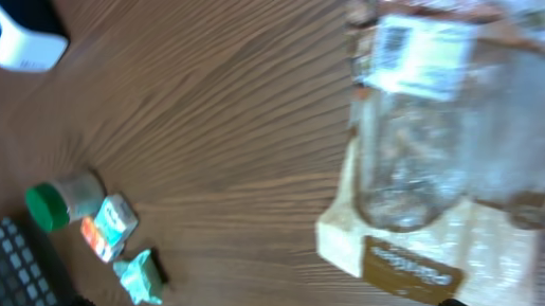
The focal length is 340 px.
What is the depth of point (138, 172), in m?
0.448
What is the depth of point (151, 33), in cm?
34.0
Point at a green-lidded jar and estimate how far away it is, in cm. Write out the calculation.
Location: (66, 199)
Edges: (58, 179), (75, 220)
Size in pixels = sqrt((75 - 58)**2 + (220 - 179)**2) = 44 px
True size ~ 6.2 cm
Distance = focal length * true size / size in pixels = 340 * 6.2 / 44 = 47.9 cm
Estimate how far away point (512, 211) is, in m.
0.193
